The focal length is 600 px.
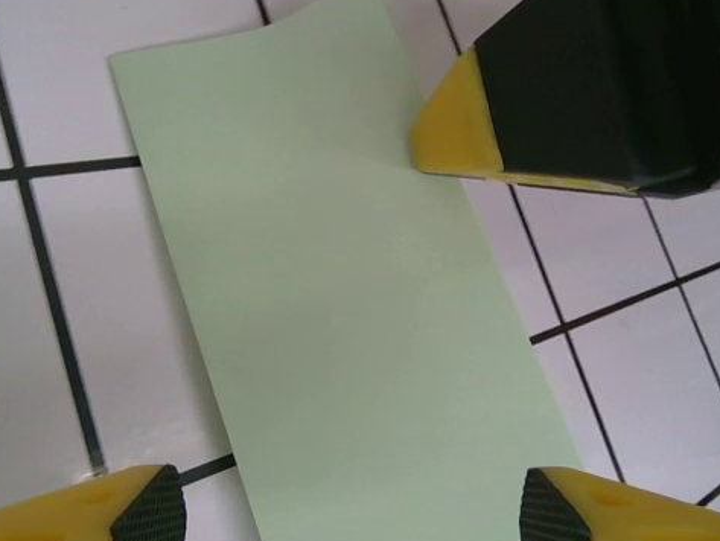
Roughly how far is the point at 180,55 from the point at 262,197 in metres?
0.059

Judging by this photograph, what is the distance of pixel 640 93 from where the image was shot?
0.153 metres

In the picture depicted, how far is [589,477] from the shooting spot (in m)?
0.085

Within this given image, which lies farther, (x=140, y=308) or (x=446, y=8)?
(x=446, y=8)

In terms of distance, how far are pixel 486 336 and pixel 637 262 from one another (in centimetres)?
11.8

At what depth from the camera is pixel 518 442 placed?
0.791 feet

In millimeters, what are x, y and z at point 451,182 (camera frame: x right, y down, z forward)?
(40, -38, 264)

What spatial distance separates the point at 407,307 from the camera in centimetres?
23.3

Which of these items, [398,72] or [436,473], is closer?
[436,473]

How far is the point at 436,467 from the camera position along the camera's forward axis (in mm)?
219

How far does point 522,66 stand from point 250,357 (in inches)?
4.69

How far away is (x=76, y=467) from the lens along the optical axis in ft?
0.528

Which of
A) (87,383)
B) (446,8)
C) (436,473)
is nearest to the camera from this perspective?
(87,383)

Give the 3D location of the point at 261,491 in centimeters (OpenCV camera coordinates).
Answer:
(-3.1, 6.8, 18.4)

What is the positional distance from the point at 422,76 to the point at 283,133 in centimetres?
8.2

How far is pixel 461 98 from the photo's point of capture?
0.570 feet

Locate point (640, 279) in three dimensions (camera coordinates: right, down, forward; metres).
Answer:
(0.144, 0.005, 0.313)

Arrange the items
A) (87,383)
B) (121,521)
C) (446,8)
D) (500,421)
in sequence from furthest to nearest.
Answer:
(446,8) → (500,421) → (87,383) → (121,521)

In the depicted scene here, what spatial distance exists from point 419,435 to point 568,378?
85 mm

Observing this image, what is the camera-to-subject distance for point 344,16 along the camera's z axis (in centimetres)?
26.0

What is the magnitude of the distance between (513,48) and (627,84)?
0.101ft

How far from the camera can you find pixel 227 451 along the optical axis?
0.183m

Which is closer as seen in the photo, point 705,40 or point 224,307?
point 705,40
